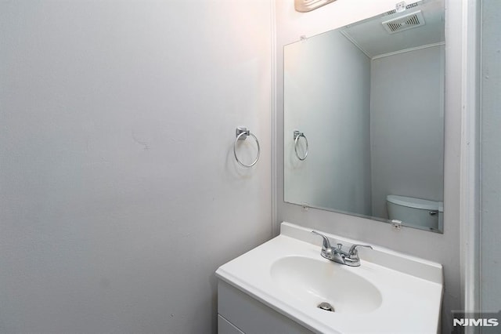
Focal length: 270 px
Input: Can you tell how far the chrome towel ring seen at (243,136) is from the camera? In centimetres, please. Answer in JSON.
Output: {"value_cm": 105.4}
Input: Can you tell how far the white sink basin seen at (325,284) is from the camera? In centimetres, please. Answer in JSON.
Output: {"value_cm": 93.9}
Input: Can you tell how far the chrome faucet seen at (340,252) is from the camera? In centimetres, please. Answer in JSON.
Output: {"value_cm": 95.1}
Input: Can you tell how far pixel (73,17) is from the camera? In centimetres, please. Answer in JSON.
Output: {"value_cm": 67.6}
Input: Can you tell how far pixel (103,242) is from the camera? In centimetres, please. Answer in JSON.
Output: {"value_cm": 73.6}
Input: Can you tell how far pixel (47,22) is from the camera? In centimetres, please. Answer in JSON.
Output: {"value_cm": 64.7}
